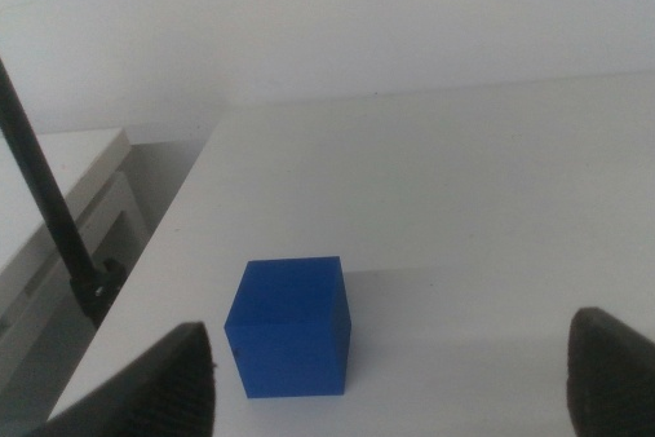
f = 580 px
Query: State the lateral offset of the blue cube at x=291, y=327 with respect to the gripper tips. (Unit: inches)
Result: Left 1.6 in
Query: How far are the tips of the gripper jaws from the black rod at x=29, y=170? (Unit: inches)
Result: 14.6 in
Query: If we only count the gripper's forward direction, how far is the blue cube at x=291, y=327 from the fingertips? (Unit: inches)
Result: 4.6 in
